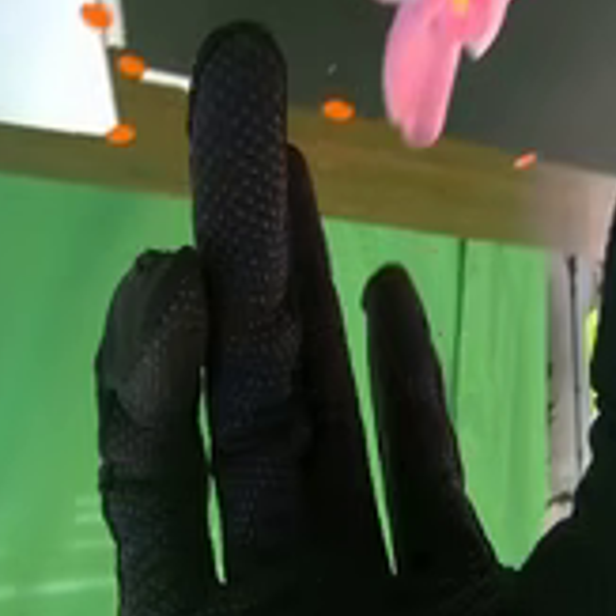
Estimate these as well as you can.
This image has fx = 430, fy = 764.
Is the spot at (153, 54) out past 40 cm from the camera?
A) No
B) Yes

A

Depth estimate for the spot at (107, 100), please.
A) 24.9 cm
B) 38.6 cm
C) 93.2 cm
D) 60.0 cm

A

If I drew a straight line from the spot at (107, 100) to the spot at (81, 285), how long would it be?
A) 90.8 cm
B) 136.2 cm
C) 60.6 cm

A

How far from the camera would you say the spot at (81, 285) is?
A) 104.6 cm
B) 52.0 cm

A

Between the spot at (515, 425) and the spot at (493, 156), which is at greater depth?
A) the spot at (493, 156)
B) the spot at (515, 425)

B

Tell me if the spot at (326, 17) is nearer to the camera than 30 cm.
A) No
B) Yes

B

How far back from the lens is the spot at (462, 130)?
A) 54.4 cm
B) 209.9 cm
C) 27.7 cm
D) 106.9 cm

C

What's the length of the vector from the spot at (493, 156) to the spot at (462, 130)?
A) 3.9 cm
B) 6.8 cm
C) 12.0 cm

A

